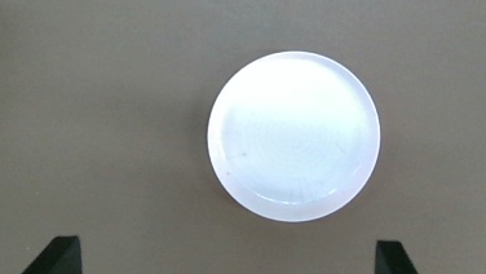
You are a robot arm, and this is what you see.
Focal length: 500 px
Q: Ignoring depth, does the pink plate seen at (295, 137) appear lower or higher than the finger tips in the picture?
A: higher
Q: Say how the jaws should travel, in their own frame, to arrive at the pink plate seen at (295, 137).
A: right: 4.7 cm, down: 5.7 cm, forward: 37.7 cm
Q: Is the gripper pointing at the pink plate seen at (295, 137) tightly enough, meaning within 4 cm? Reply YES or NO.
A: NO
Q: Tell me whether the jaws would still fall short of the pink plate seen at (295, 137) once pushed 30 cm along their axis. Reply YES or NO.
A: YES
